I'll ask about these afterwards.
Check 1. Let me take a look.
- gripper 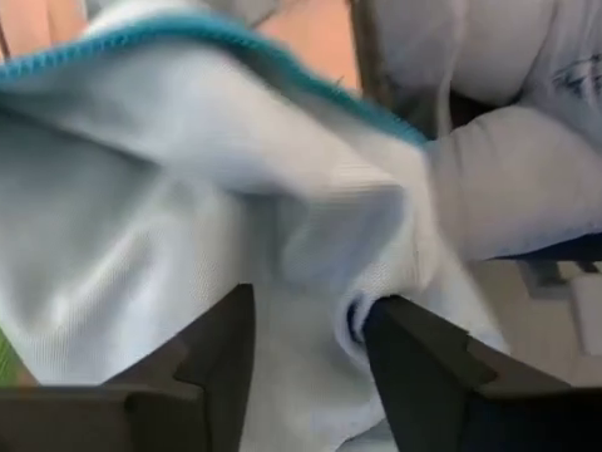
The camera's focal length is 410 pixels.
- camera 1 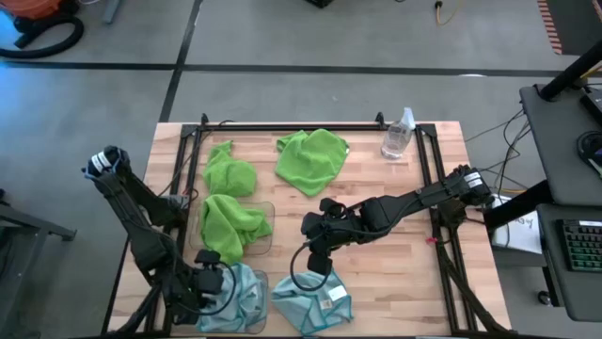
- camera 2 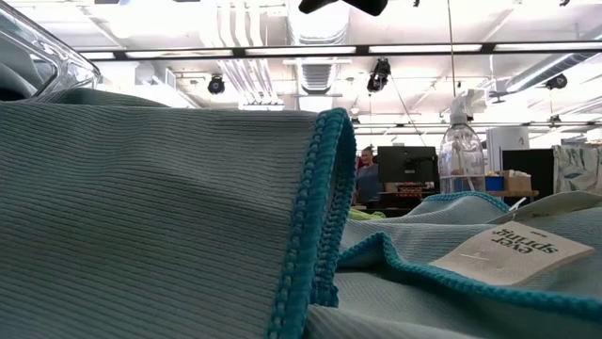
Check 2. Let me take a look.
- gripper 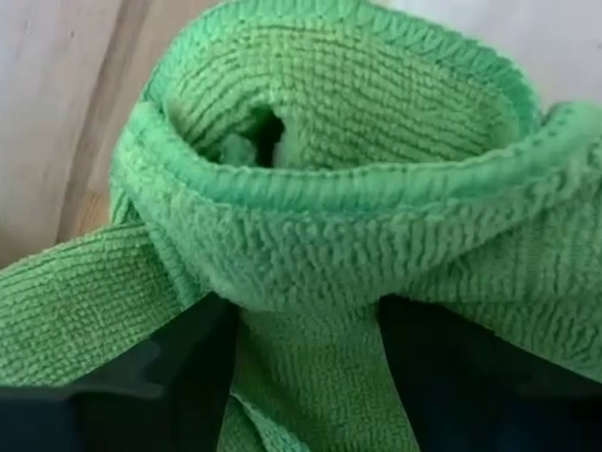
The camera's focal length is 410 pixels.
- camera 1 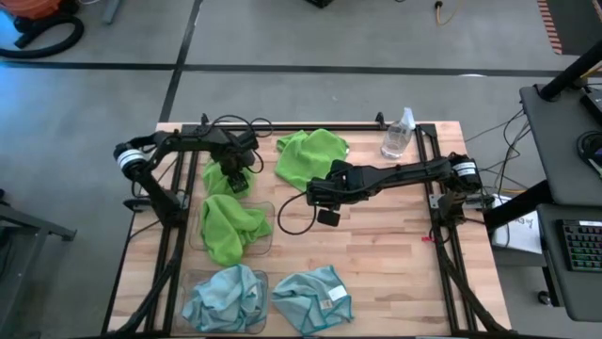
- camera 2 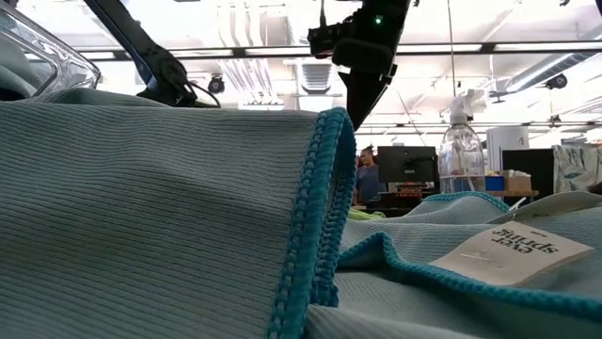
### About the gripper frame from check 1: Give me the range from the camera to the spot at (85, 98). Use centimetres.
9.9

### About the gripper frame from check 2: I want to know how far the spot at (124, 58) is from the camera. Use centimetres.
8.4

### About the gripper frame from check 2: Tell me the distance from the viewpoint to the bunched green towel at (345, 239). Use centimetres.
7.4

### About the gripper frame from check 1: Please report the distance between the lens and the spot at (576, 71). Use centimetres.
48.2

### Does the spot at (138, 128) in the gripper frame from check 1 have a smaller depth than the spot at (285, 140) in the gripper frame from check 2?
No

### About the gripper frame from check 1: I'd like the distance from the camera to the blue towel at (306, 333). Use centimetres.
11.0

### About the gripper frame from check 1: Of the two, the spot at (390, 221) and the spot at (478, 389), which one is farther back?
spot at (390, 221)

